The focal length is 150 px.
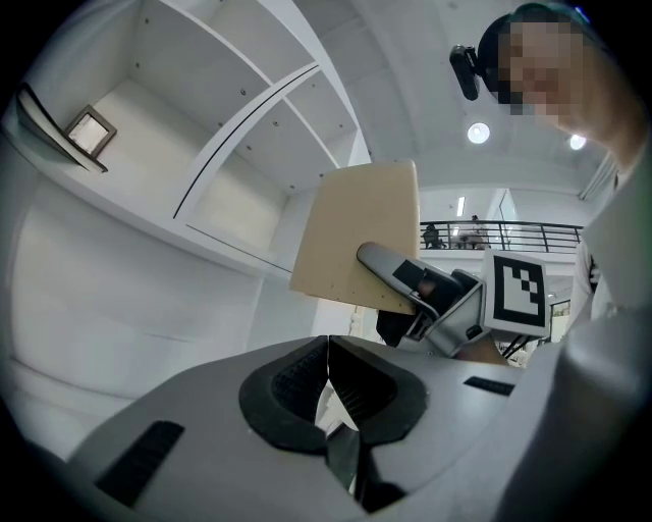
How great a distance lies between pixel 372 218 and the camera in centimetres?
19.0

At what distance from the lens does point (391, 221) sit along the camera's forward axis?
0.178 metres

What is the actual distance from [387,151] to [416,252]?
490.0 centimetres

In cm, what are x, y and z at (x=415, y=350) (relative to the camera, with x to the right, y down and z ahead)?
(7.4, 7.7, 10.9)

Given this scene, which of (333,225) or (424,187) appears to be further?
(424,187)

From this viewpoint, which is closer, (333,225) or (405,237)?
(405,237)

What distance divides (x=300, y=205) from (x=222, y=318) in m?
0.416

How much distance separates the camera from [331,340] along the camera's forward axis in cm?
9.9

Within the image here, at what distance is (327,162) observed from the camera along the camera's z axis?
0.367 m

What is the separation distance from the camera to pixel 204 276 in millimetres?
334

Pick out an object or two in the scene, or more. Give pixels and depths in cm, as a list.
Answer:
- book (359, 209): 20.2 cm

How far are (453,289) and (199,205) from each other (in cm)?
50.7

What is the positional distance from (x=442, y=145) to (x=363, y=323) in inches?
193.04

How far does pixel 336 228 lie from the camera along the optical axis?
20.7 cm

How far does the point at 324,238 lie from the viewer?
0.211 meters

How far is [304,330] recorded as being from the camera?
327 millimetres

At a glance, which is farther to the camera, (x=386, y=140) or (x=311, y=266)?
(x=386, y=140)

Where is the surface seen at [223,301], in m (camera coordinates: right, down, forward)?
(-0.289, 0.116, 0.375)
